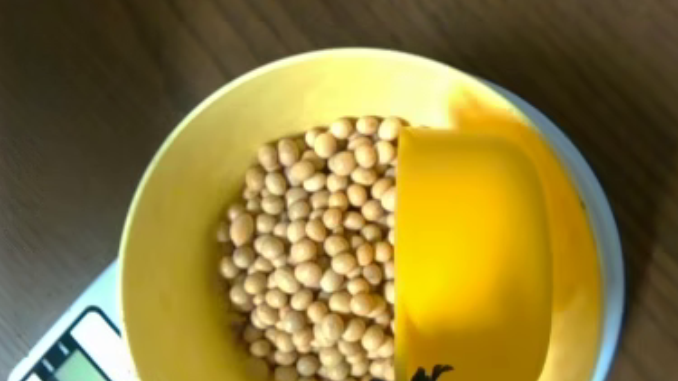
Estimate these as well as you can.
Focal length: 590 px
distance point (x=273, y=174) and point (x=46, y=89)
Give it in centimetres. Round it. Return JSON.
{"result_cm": 13}
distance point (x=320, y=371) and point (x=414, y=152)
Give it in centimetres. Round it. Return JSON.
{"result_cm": 9}
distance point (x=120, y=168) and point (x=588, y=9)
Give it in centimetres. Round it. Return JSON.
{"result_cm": 19}
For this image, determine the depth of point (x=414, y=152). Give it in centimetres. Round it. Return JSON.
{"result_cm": 12}
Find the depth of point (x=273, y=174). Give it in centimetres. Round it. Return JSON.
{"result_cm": 17}
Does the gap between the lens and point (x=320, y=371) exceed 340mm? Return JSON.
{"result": false}
